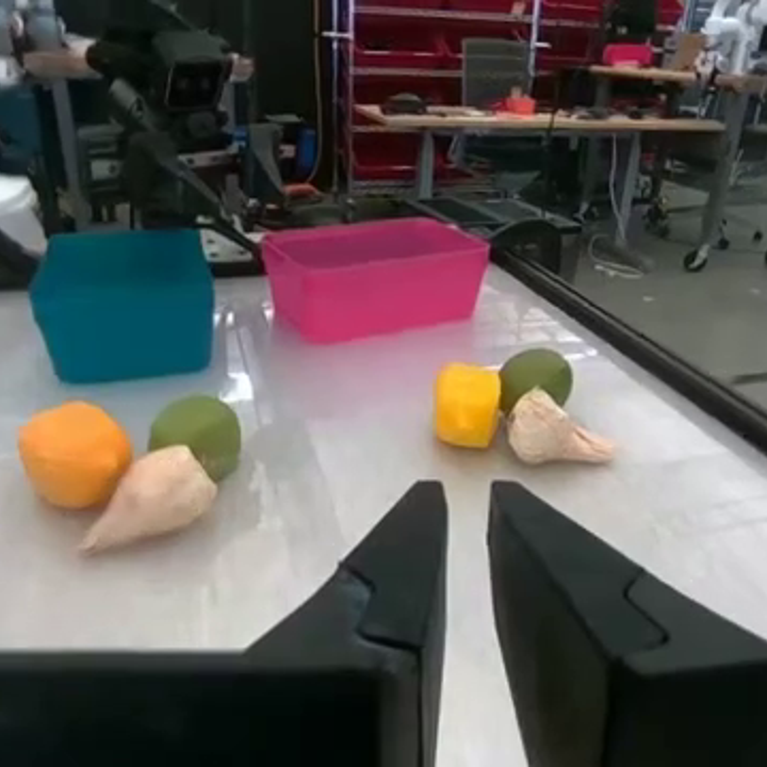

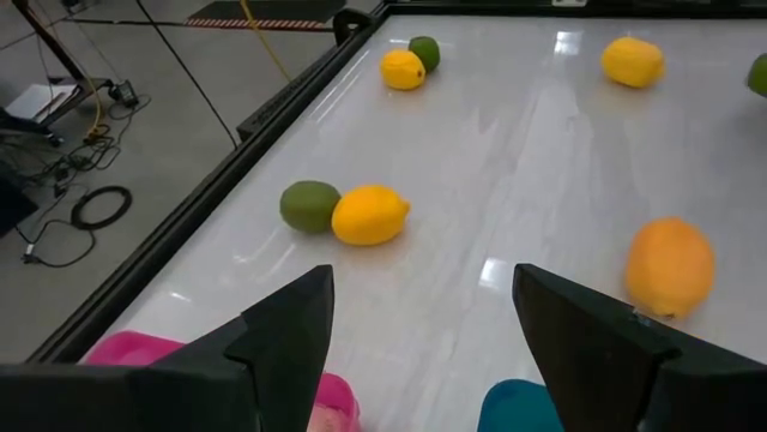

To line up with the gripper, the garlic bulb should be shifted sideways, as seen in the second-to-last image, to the left.
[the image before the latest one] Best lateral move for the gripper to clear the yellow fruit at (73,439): right.
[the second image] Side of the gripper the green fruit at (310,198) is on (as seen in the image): left
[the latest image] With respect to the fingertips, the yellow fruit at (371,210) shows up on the left side of the frame.
